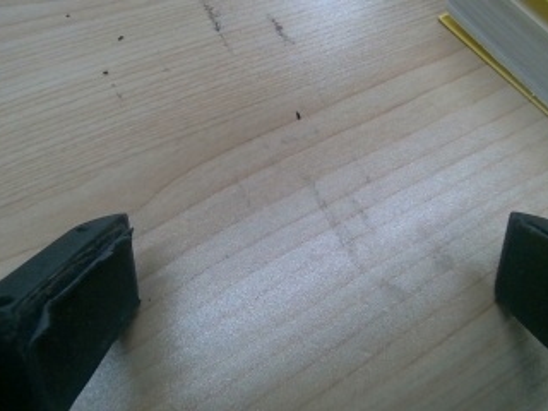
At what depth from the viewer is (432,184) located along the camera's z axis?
112 mm

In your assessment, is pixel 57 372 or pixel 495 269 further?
pixel 495 269

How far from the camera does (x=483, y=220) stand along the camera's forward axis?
106 millimetres

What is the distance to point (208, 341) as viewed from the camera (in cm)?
9.4

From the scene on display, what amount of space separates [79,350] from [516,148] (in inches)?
5.14

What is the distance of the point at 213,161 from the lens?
0.117m

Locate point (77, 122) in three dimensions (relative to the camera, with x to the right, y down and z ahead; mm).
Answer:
(-66, -28, 124)

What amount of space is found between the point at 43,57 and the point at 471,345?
0.169m

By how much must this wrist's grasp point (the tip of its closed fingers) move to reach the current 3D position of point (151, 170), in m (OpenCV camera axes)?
(-0.048, -0.018, 0.002)

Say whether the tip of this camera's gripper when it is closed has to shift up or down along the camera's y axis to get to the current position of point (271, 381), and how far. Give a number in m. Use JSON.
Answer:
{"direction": "down", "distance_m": 0.035}

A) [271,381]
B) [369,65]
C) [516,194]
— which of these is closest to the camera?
[271,381]

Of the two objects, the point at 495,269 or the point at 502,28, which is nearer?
the point at 495,269

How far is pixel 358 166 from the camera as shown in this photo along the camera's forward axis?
11.5 cm

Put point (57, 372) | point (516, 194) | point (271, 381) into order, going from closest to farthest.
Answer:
point (57, 372) → point (271, 381) → point (516, 194)

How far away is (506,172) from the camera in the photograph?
0.113m

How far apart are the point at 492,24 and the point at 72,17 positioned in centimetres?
15.7

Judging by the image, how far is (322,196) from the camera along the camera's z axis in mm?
111

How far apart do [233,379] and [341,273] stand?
38 mm

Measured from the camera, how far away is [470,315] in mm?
95

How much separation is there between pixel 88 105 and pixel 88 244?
0.076m

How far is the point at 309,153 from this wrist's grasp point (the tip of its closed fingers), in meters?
0.024

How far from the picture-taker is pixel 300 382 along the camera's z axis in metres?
0.089

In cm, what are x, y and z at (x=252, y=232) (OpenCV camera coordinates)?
(-0.6, 0.8, 10.6)

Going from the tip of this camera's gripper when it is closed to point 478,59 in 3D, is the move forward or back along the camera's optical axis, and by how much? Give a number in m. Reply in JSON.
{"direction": "forward", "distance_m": 0.021}

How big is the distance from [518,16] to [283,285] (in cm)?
11.1

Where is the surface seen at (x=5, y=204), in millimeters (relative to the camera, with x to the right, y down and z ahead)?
(-81, 0, 112)

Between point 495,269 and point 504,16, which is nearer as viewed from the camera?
point 495,269
